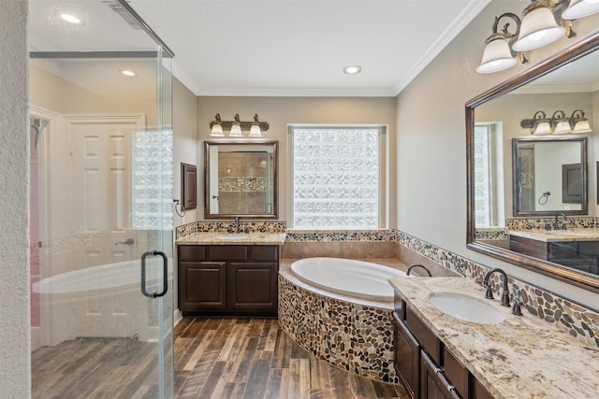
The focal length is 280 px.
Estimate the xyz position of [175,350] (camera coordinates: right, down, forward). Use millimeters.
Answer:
(-1135, 1387, 2561)

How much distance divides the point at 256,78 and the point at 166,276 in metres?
2.48

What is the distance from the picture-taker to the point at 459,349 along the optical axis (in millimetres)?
1138

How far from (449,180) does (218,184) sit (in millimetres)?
2718

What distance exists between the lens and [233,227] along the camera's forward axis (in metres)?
3.68

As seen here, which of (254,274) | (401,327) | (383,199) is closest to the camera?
(401,327)

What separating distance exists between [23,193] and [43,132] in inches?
29.5

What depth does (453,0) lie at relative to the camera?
192cm

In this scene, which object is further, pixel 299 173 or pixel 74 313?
pixel 299 173

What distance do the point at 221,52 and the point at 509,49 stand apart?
2.28 metres

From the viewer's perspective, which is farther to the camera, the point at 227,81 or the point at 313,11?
the point at 227,81

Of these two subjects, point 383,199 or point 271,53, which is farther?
point 383,199

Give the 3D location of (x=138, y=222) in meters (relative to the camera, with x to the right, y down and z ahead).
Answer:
(-1.00, 0.15, 1.74)

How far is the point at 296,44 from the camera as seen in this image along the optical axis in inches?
97.6

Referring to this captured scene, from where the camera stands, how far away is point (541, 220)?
58.7 inches

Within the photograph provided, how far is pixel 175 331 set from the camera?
291 centimetres

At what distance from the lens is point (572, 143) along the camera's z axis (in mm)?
1316

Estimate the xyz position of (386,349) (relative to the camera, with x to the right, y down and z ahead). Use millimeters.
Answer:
(662, 1146, 2141)

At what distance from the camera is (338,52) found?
2.63 meters

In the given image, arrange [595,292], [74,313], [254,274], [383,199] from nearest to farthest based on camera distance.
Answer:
[595,292], [74,313], [254,274], [383,199]

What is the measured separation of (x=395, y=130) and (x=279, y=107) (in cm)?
154

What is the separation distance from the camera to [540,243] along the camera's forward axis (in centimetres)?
147

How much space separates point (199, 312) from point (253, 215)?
4.28 ft
